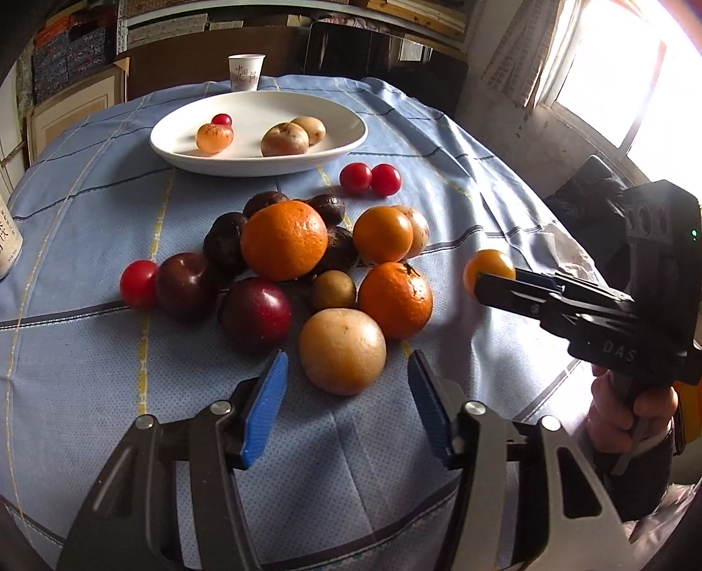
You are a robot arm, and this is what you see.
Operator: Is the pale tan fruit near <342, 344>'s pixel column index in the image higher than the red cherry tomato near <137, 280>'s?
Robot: yes
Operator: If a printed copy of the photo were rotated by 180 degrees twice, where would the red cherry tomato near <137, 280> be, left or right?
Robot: left
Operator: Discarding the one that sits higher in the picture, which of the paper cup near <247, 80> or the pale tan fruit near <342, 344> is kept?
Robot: the pale tan fruit
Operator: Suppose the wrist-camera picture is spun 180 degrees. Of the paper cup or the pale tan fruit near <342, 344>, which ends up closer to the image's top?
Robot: the pale tan fruit
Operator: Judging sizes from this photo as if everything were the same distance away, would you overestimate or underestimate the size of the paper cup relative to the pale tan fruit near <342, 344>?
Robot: underestimate
